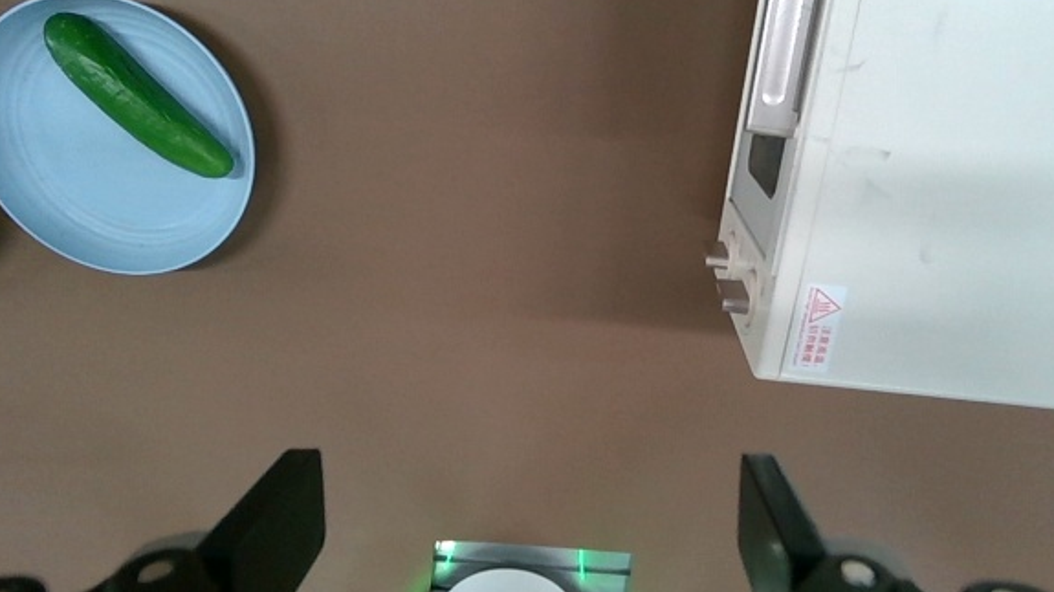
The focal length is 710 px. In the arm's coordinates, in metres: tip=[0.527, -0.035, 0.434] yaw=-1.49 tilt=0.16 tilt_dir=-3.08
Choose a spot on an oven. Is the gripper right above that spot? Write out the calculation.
Oven: at (983, 83)
Going straight down, the gripper lands at: (580, 123)
Offset right in the image ≈ 0.210 m
Offset up in the image ≈ 0.051 m
Image right, in the arm's axes = (cos(yaw), sin(yaw)) = (cos(-1.49), sin(-1.49)) = (0.081, -0.997)
Image up, in the arm's axes = (-sin(yaw), cos(yaw)) = (0.997, 0.081)
Move = offset right × image right + offset up × image up = 0.210 × (0.081, -0.997) + 0.051 × (0.997, 0.081) = (0.068, -0.205) m
Target = tip + move = (0.527, -0.035) + (0.068, -0.205) = (0.595, -0.240) m
Length of the move = √(0.068² + (-0.205)²) = 0.216 m
Lined up (within 0.02 m)? 0.216 ≥ 0.02, so no
